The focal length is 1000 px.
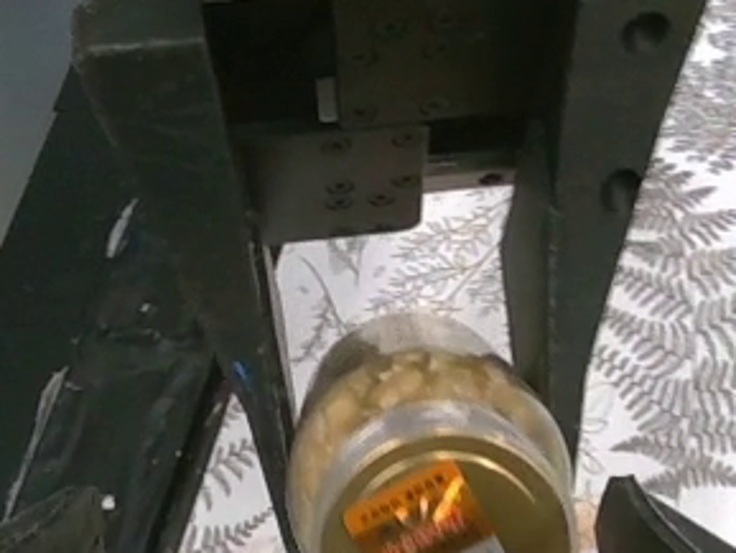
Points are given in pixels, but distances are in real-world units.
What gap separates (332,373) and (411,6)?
69 millimetres

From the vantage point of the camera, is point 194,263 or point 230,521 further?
point 230,521

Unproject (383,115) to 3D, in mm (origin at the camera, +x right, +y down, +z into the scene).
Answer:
(3, -31, 203)

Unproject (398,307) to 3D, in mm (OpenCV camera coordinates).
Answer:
(13, 14, 432)

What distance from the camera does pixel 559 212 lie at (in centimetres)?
18.8

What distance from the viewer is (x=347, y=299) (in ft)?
1.433

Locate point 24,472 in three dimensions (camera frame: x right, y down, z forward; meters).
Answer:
(-0.146, 0.083, 0.416)

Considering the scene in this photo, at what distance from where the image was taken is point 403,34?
0.181 metres

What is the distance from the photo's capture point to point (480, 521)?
14.2cm

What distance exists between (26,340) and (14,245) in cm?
5.0

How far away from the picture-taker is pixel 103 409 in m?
0.428

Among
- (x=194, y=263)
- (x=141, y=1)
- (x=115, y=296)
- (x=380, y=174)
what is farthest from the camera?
(x=115, y=296)

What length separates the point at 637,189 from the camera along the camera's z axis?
18.9 centimetres

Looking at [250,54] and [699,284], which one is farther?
[699,284]

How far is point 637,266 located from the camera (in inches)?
16.90

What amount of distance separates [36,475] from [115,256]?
106mm

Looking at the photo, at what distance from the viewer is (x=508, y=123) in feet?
0.751

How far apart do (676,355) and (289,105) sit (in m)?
0.255

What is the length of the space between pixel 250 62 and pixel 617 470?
0.835 ft

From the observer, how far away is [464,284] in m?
0.434

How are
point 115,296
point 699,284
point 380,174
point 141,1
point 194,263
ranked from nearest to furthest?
1. point 141,1
2. point 194,263
3. point 380,174
4. point 699,284
5. point 115,296

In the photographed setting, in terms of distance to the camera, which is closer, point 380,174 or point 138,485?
point 380,174

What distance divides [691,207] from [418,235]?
0.118 meters
